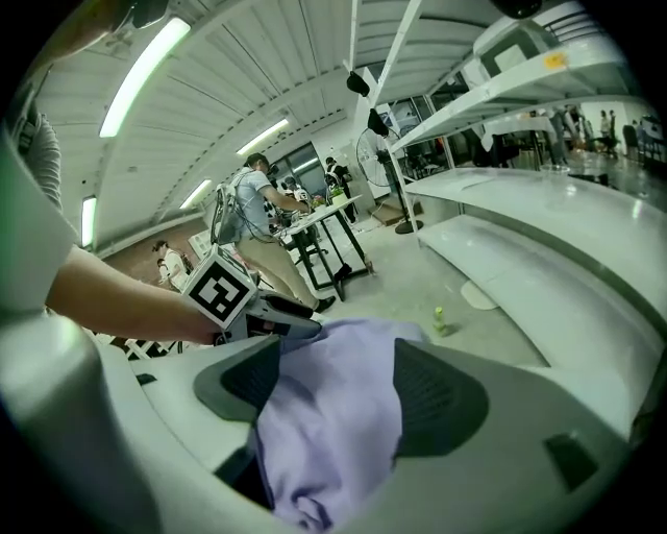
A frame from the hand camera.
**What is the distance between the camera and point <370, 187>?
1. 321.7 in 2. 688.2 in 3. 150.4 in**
3. 150.4 in

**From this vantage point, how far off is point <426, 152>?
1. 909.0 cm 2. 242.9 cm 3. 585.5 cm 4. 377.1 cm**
4. 377.1 cm

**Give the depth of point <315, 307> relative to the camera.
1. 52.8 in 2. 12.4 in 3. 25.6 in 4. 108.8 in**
1. 52.8 in

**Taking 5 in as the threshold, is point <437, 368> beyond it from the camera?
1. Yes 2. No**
2. No

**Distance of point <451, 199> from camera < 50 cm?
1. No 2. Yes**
1. No

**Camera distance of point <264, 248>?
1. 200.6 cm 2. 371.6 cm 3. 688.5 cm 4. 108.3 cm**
4. 108.3 cm

